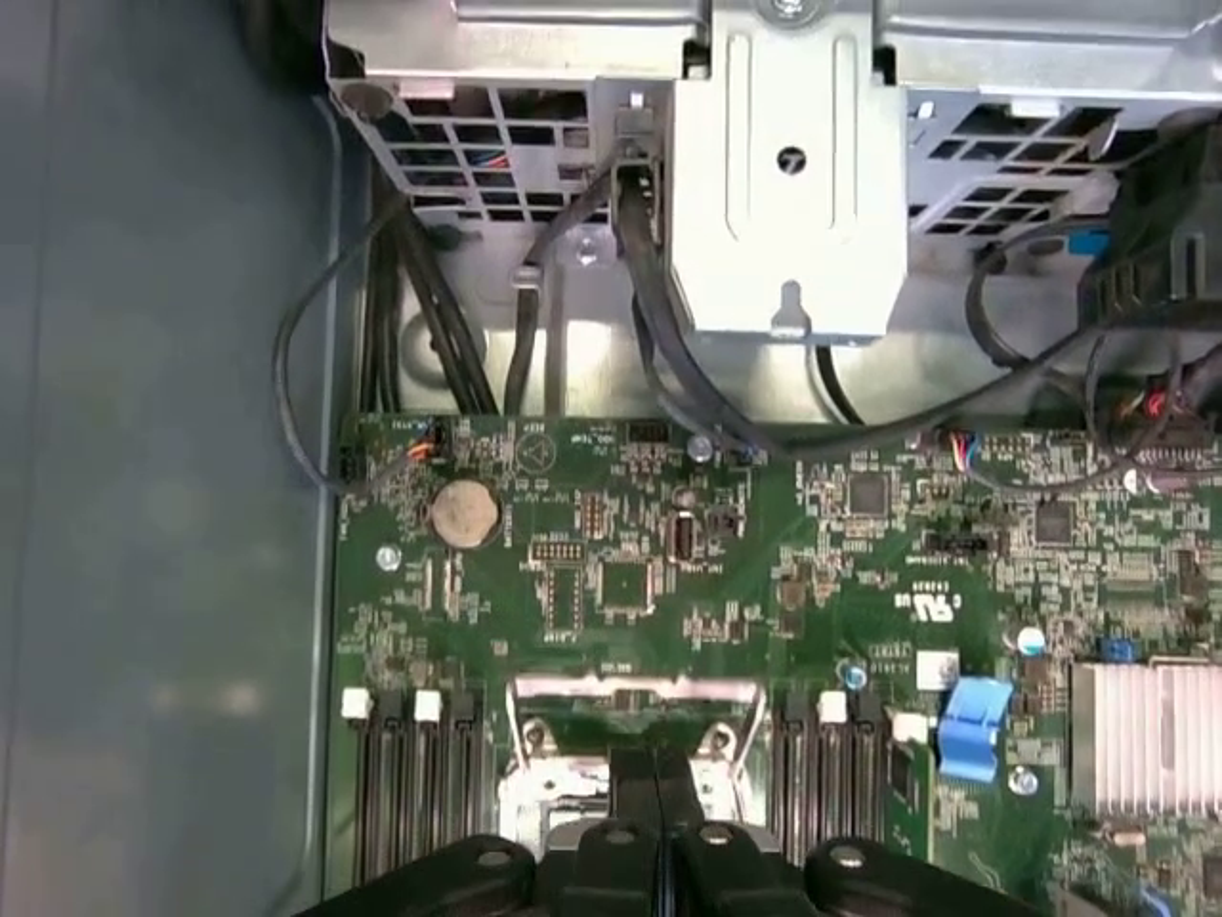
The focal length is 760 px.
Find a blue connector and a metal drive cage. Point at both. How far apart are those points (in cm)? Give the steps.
Blue connector: pixel (972, 726), depth ≈ 22.5 cm
Metal drive cage: pixel (781, 172), depth ≈ 15.3 cm
Offset across the image ≈ 15.6 cm
Depth offset = 22.5 − 15.3 = 7.2 cm
Total distance = √(offset across the image² + depth offset²) = √(15.6² + 7.2²) = 17.2 cm
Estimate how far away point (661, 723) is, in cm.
22.8
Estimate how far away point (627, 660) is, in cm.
23.0
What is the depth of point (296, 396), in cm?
20.6
